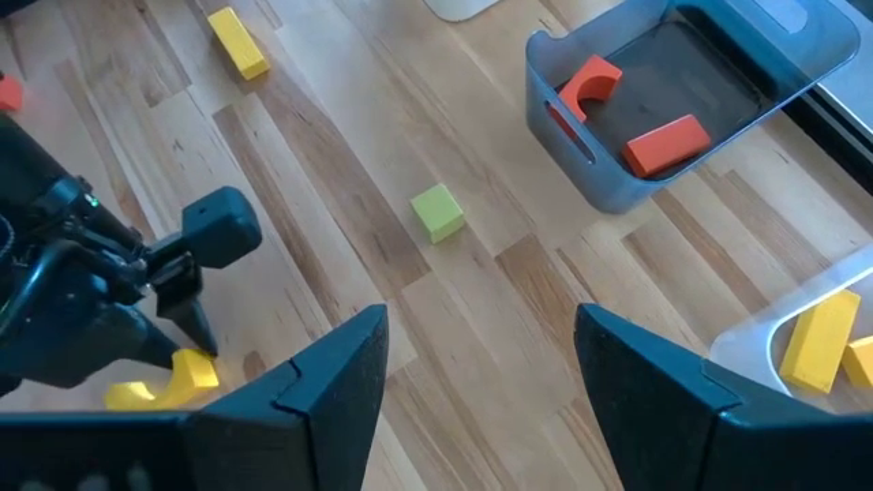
the red block at <674, 142> physical width - 3 centimeters
the red block at <674, 142> span - 7 centimeters
